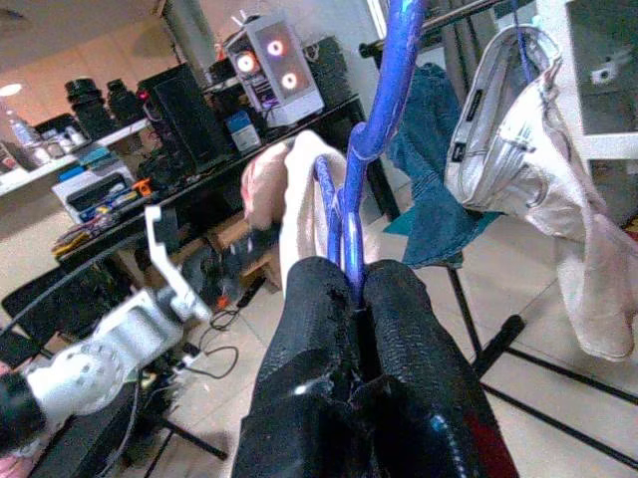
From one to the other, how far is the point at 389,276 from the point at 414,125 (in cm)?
65.9

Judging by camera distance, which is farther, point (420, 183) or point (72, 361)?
point (420, 183)

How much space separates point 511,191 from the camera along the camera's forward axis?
1.991 feet

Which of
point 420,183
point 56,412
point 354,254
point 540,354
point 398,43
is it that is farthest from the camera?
point 540,354

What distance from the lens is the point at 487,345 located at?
1.079 m

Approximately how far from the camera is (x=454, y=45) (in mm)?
1253

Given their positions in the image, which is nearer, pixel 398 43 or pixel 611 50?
pixel 398 43

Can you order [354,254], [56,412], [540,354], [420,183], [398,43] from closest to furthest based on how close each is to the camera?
[398,43], [354,254], [56,412], [420,183], [540,354]

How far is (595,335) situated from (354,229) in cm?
64.6

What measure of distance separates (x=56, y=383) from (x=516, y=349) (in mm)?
1037

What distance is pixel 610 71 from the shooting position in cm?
86.2

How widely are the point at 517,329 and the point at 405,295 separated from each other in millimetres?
1129

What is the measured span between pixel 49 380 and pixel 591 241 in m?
0.613

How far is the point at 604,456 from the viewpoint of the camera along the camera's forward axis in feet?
2.545

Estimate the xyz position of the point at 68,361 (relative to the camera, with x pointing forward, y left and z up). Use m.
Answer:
(0.332, 0.210, -0.105)

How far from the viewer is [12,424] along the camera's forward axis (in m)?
0.308

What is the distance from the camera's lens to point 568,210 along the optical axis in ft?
1.702

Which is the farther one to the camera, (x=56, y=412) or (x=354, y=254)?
(x=56, y=412)

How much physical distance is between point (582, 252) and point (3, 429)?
72.5 centimetres

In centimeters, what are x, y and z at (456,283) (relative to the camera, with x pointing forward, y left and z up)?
(90.6, -30.3, -10.9)

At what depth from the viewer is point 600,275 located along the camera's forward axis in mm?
549

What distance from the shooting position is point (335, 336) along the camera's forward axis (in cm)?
6.7

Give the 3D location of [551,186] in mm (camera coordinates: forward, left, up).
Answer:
(513, -294, 62)
